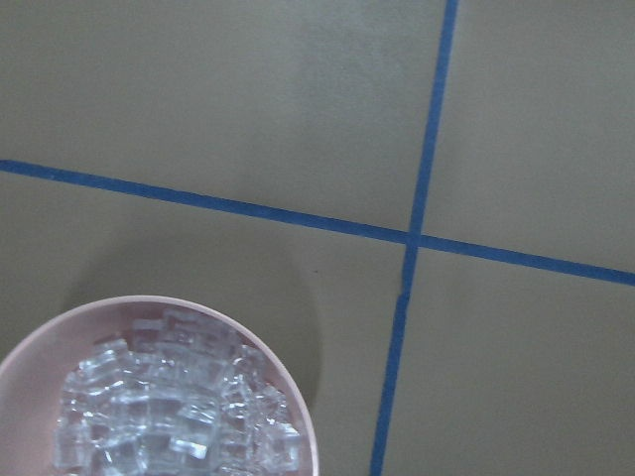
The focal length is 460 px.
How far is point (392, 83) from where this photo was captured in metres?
0.37

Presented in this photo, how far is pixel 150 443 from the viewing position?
11.83 inches

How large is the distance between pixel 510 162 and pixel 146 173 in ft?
0.95

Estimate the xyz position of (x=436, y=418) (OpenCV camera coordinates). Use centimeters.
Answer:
(9.1, 14.1, 35.4)

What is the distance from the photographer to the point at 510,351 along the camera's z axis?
358mm

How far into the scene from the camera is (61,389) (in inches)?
12.06

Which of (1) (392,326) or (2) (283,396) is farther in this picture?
(1) (392,326)

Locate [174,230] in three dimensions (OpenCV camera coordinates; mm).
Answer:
(-114, -5, 362)

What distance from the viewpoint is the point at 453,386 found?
356mm

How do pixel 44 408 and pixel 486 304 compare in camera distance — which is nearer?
pixel 44 408

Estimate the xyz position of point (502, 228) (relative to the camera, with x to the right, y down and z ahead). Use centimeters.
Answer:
(14.6, -0.6, 36.4)

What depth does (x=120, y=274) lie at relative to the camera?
1.178 feet

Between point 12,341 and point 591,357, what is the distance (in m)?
0.45

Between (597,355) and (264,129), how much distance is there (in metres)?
0.32

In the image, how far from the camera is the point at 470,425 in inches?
13.94

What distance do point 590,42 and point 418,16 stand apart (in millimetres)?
143

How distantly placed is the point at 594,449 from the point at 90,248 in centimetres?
42.3

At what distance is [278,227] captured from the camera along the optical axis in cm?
36.2

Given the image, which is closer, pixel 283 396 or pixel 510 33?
pixel 283 396

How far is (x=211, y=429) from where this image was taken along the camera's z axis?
0.984 feet

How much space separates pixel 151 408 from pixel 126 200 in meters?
0.16
